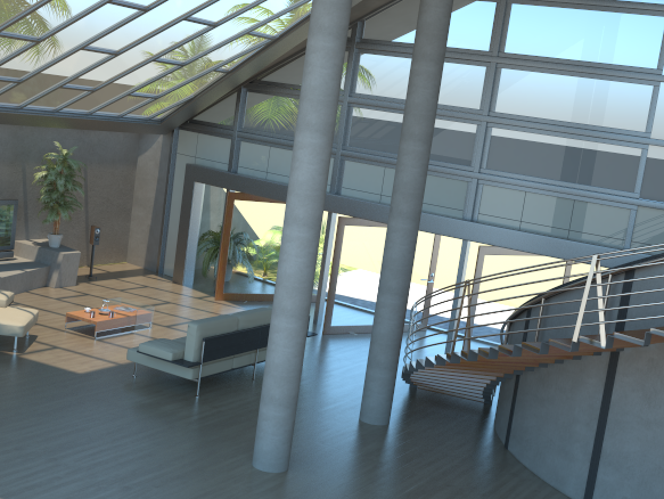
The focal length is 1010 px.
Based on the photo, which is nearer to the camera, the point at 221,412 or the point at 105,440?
the point at 105,440

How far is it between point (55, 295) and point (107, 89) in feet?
11.5

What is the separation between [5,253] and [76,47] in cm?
470

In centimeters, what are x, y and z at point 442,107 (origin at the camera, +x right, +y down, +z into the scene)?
(174, -223, 1591)

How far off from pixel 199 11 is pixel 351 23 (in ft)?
10.9

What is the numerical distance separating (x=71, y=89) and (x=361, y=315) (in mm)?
5935

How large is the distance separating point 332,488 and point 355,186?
7.62 m

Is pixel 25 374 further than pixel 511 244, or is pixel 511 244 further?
pixel 511 244

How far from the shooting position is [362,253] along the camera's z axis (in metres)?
16.9

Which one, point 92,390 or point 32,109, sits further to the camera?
point 32,109

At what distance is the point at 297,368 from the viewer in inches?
401

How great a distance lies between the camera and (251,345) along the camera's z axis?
43.5ft

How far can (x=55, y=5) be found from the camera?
41.3 feet

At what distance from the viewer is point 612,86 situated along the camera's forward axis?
14.6 m

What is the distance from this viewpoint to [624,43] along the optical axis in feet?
47.5

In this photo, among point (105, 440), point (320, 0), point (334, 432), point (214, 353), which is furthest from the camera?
point (214, 353)

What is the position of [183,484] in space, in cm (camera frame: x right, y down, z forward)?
(-142, 225, 965)

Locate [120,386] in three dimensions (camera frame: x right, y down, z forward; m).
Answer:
(-2.60, 1.69, 12.42)

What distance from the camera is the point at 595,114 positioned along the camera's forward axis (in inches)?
581

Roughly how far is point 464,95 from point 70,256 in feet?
23.9

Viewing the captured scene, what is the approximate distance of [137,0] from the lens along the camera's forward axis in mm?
13185

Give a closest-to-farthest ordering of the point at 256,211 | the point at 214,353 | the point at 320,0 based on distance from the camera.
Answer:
the point at 320,0 → the point at 214,353 → the point at 256,211

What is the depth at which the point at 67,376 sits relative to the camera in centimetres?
1254
